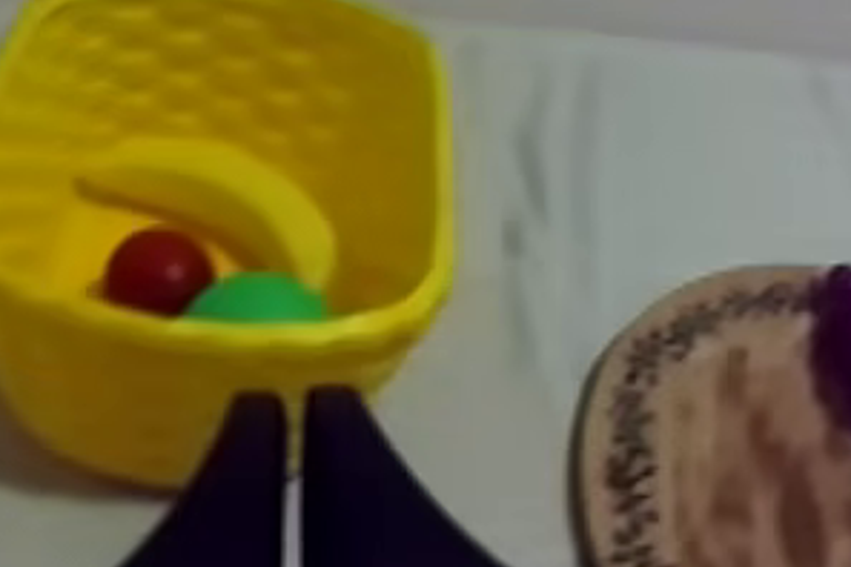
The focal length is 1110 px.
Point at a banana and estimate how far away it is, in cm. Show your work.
Pixel: (193, 178)
Endpoints: (111, 150), (333, 243)
Apparent span = sqrt((333 - 111)^2 + (243 - 150)^2) = 241 px
Actual span: about 12.4 cm
Distance from the camera = focal length * actual span / apparent span = 1110 * 12.4 / 241 = 57.1 cm
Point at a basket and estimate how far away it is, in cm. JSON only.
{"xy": [213, 52], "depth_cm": 55.6}
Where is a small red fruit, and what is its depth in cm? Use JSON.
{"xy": [159, 273], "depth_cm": 47.9}
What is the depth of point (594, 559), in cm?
41.7
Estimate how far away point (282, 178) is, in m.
0.555
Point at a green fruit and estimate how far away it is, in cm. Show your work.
Pixel: (244, 287)
Endpoints: (199, 297), (319, 297)
Apparent span = 319 - 199 = 120 px
Actual span: about 4.9 cm
Distance from the camera = focal length * actual span / apparent span = 1110 * 4.9 / 120 = 45.3 cm
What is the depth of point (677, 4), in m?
0.746
